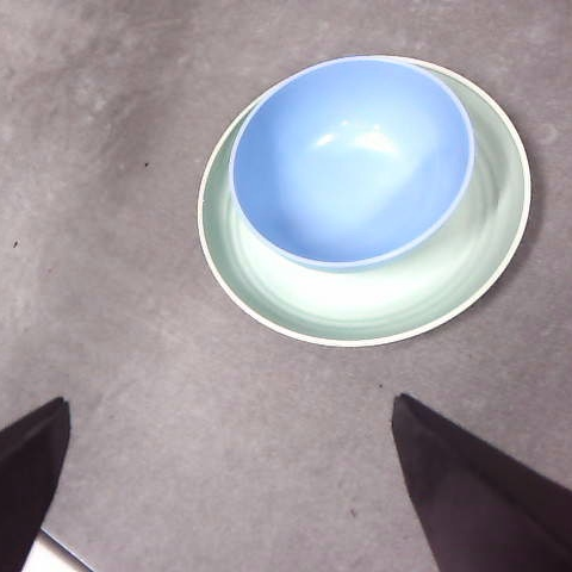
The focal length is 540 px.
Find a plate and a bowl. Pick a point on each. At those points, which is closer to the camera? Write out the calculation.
Plate: pixel (490, 255), depth ≈ 30.9 cm
Bowl: pixel (353, 161), depth ≈ 37.0 cm
Comparison: 30.9 < 37.0
Answer: plate
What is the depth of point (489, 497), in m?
0.084
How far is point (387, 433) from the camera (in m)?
0.306
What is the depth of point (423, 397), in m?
0.307
